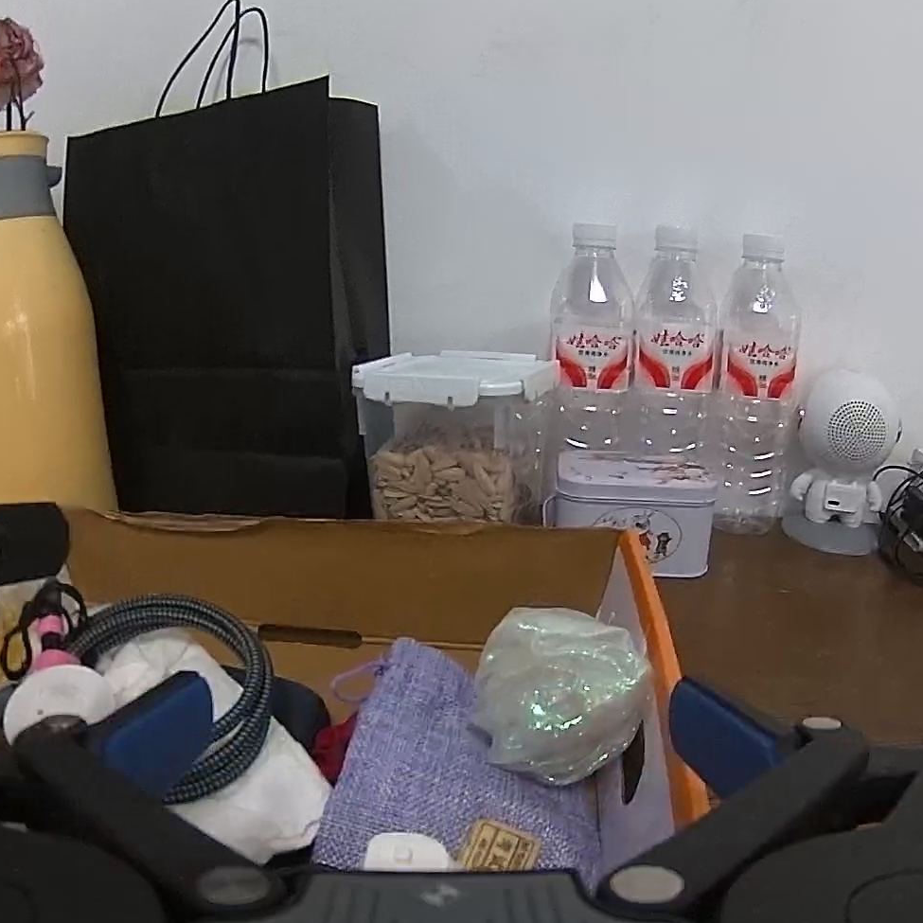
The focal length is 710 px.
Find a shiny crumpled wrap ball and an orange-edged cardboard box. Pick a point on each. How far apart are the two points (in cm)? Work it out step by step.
Shiny crumpled wrap ball: at (561, 705), depth: about 21.6 cm
Orange-edged cardboard box: at (348, 563), depth: about 35.6 cm
Offset in the image plane: about 9.2 cm
Depth offset = 35.6 - 21.6 = 14.0 cm
Distance = sqrt(offset in the image plane^2 + depth offset^2) = sqrt(9.2^2 + 14.0^2) = 16.8 cm
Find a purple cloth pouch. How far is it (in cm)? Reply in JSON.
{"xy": [434, 738], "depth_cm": 23.1}
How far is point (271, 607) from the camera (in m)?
0.373
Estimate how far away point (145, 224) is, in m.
0.473
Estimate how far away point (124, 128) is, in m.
0.455
